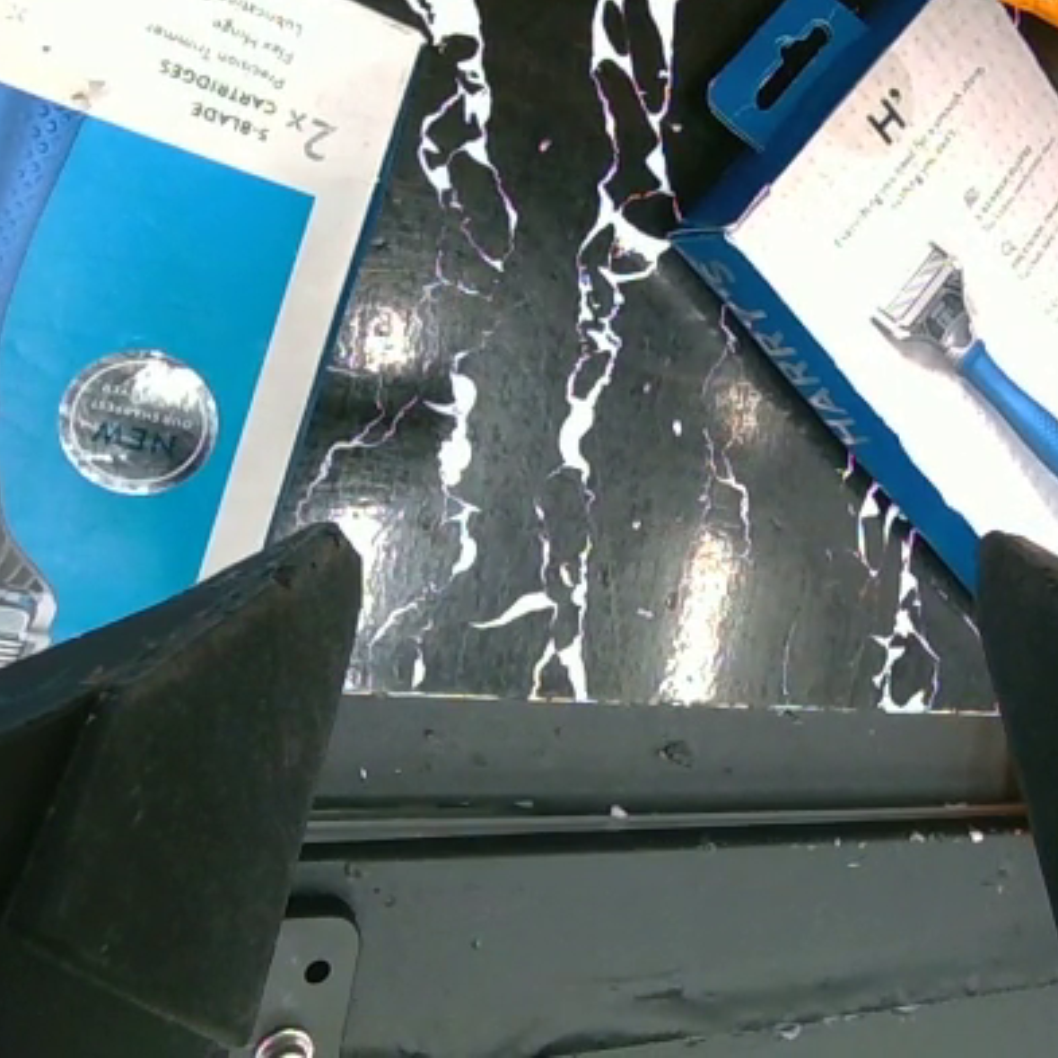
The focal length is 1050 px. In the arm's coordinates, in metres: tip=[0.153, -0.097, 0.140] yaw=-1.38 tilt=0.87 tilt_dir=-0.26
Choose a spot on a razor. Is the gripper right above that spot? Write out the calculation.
Razor: pixel (927, 319)
Going straight down, the gripper lands at: (431, 443)
Error right in the picture ≈ 0.130 m
Error up in the picture ≈ 0.034 m
Picture right, in the arm's axes = (cos(yaw), sin(yaw)) = (cos(-1.38), sin(-1.38)) = (0.190, -0.982)
Picture up, in the arm's axes = (-sin(yaw), cos(yaw)) = (0.982, 0.190)
Move = error right · picture right + error up · picture up = 0.130 · (0.190, -0.982) + 0.034 · (0.982, 0.190) = (0.058, -0.121) m
Target = tip + move = (0.153, -0.097) + (0.058, -0.121) = (0.211, -0.218) m
Length of the move = √(0.058² + (-0.121)²) = 0.134 m
Lined up (within 0.02 m)? 0.134 ≥ 0.02, so no
